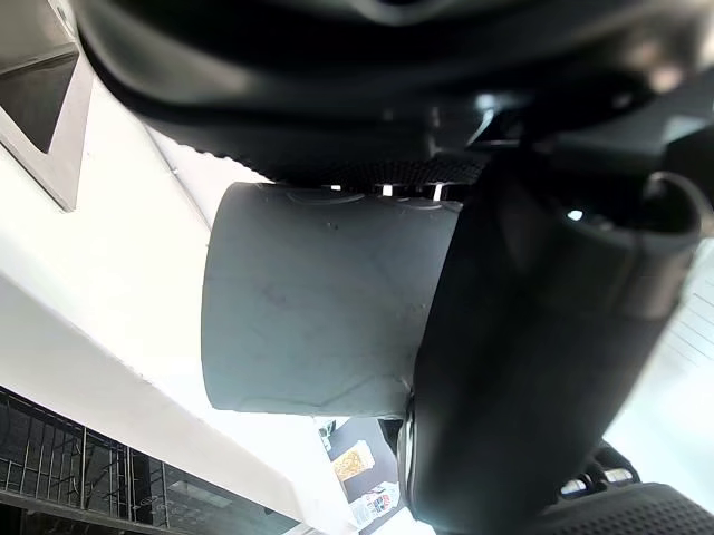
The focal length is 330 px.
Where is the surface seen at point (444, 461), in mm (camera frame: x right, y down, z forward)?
(14, 35, 66)

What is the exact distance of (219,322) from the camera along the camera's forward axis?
2.88 inches

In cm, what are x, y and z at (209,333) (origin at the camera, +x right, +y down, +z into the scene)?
(-3.6, 1.1, 7.3)

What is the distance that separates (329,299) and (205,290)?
0.027 meters

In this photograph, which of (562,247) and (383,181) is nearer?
(562,247)

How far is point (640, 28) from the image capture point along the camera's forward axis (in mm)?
37

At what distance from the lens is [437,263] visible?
0.244ft

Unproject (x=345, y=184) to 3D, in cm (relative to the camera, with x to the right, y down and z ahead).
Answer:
(-0.7, -2.5, 8.2)

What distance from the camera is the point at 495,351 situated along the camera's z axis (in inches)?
2.09

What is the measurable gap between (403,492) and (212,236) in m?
0.076

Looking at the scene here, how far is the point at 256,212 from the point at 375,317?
0.036 m

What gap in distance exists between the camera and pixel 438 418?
0.214 ft

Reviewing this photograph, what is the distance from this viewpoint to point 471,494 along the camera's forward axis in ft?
0.211

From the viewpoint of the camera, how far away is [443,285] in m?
0.063

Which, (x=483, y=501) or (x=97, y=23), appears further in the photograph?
(x=483, y=501)

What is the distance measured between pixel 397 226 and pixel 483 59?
39mm

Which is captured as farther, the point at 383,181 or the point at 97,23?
the point at 383,181

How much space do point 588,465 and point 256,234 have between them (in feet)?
0.266

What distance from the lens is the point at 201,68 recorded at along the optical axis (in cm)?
4.5

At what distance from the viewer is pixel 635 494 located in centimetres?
5.8

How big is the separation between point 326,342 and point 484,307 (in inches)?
1.43
